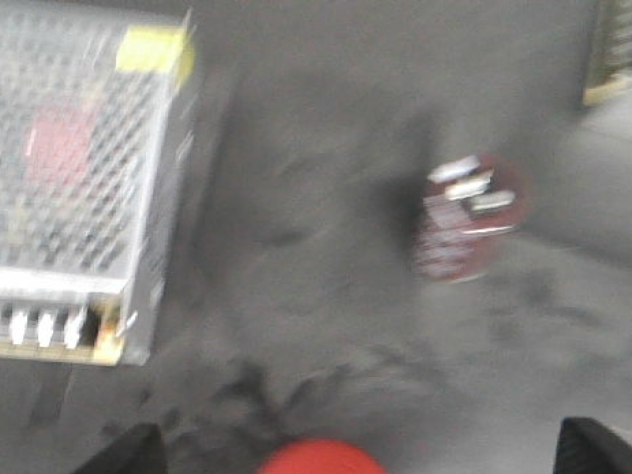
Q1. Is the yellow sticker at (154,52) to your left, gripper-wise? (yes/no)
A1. Yes

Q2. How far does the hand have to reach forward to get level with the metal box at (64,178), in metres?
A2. 0.142

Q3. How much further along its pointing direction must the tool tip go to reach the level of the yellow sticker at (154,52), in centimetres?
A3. 17.8

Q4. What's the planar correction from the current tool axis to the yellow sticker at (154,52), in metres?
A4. 0.078 to the left / 0.064 up

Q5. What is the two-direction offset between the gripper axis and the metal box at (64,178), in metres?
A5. 0.105 to the left / 0.023 up

